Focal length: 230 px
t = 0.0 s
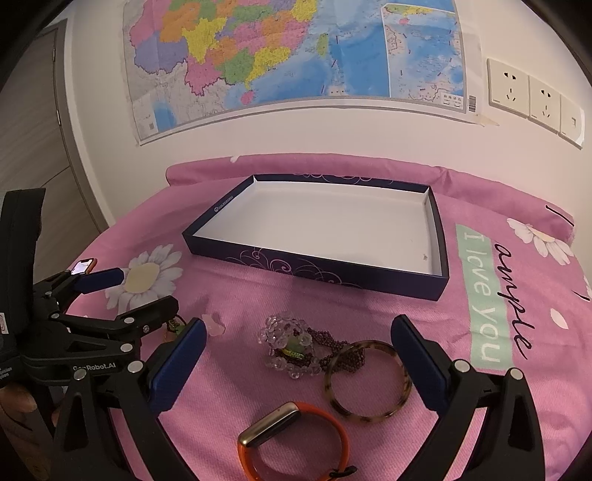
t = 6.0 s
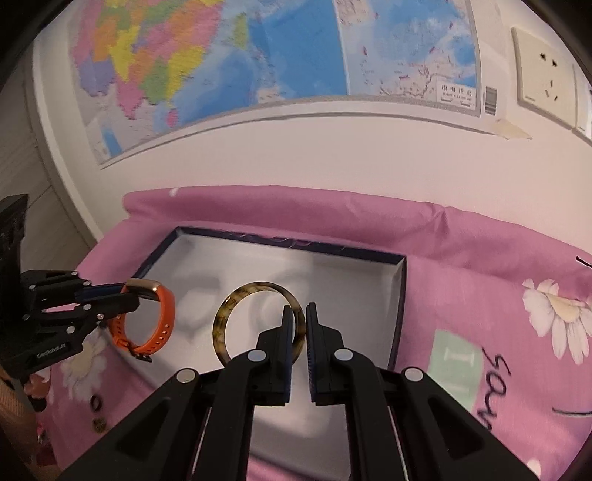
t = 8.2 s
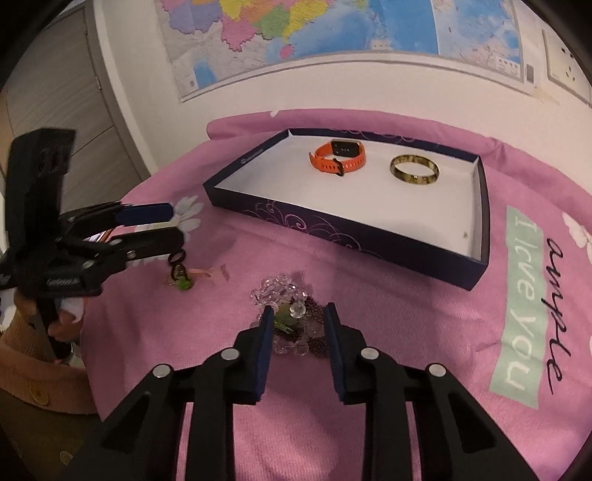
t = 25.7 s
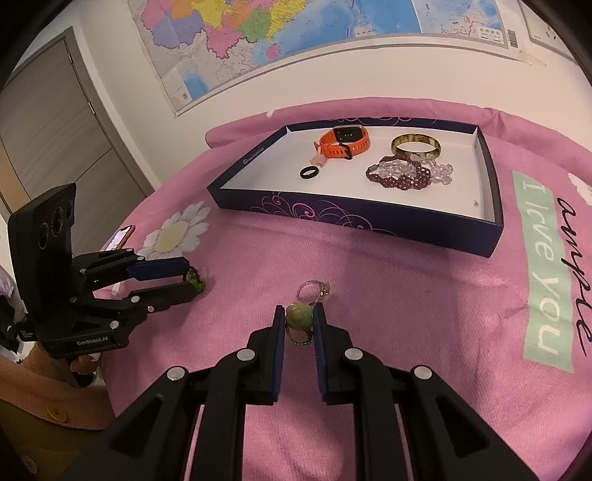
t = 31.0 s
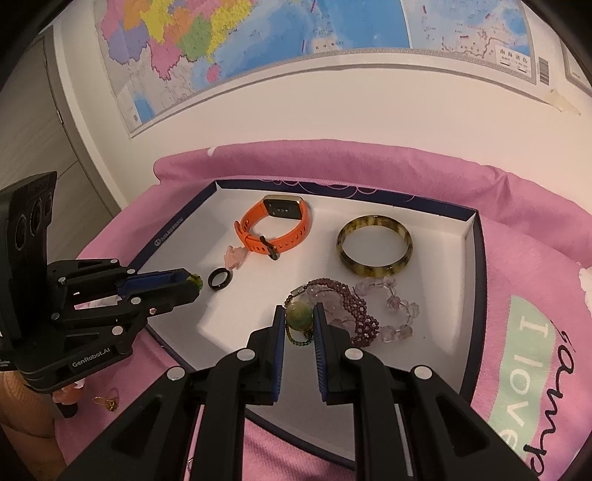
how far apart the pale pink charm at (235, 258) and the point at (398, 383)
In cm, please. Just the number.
17
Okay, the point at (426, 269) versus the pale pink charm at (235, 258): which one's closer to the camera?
point at (426, 269)
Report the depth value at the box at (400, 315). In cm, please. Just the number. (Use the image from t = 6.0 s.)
15
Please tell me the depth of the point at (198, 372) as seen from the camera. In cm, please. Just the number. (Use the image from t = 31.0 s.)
7
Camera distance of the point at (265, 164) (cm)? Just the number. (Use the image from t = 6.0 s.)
28
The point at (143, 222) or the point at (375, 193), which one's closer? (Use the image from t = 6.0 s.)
point at (375, 193)
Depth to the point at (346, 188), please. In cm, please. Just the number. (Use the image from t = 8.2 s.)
24
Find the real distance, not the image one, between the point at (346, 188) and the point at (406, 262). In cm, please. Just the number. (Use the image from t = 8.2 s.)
12
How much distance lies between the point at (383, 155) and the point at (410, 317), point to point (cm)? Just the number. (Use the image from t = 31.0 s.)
18
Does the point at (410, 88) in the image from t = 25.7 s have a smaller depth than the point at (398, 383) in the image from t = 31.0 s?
No.
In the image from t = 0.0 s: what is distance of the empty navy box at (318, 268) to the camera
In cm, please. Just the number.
21
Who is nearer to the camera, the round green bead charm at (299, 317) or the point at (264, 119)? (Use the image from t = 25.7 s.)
round green bead charm at (299, 317)
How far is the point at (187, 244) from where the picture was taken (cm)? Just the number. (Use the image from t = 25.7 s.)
25
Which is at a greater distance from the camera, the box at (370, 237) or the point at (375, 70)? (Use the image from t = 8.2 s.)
point at (375, 70)
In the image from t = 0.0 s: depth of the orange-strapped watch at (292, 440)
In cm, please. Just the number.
11
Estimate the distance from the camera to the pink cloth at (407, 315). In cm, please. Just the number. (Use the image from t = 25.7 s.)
12
